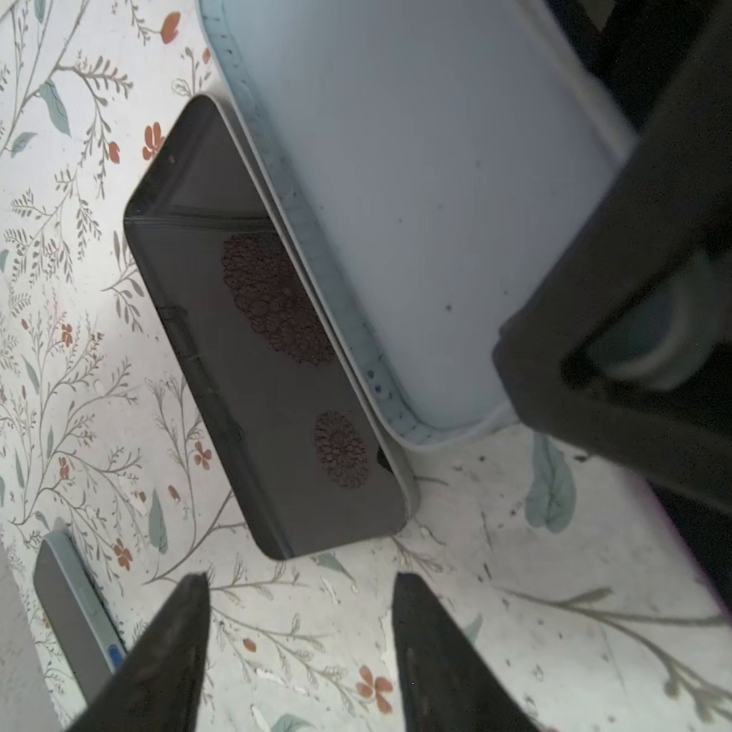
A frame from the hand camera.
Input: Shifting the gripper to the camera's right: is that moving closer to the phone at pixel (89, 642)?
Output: No.
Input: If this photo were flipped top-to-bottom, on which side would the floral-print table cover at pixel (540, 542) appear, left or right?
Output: Right.
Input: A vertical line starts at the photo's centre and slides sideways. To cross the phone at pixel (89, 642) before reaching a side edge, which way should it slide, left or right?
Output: Left.
